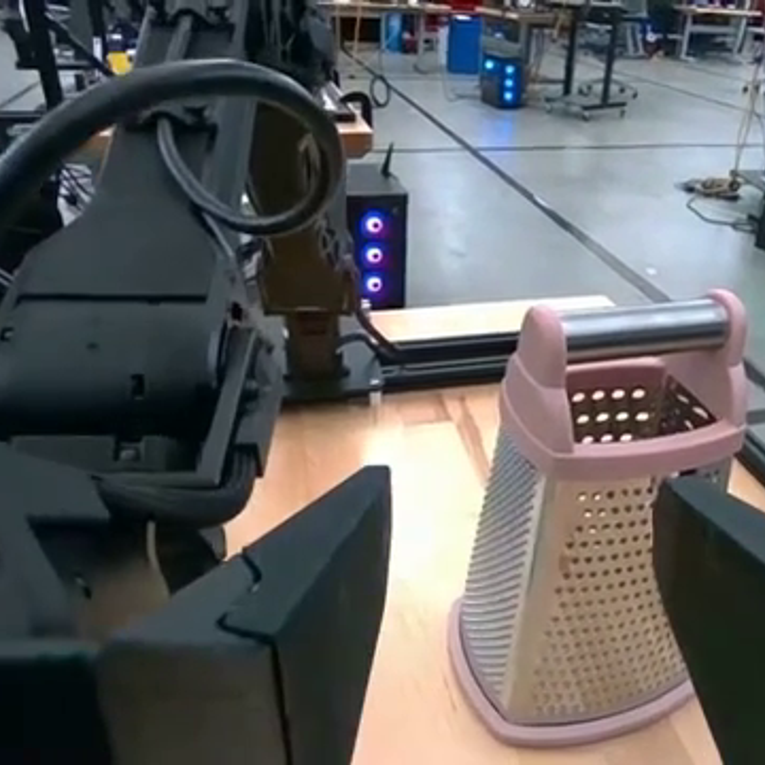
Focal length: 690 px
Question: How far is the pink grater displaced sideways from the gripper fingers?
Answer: right by 7.6 centimetres

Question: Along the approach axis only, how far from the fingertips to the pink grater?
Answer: 24.9 centimetres

